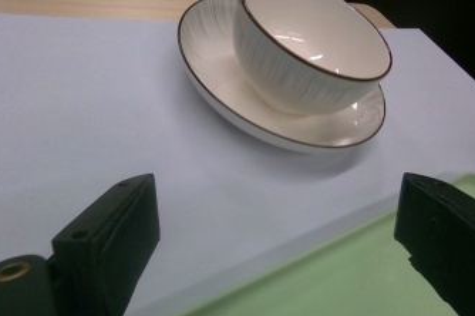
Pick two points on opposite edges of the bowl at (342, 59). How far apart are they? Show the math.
Actual size ≈ 11.1 cm
Edge pixels: (236, 57), (390, 57)
Size in the image = 390 − 236 = 154 px
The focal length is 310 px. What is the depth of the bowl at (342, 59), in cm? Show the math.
Distance from the camera = focal length × actual size ÷ size in the image = 310 × 11.1 ÷ 154 = 22.3 cm
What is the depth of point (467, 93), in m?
0.421
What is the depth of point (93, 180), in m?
0.173
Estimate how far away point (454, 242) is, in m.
0.074
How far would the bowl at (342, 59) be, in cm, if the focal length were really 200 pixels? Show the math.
Distance from the camera = focal length × actual size ÷ size in the image = 200 × 11.1 ÷ 154 = 14.4 cm
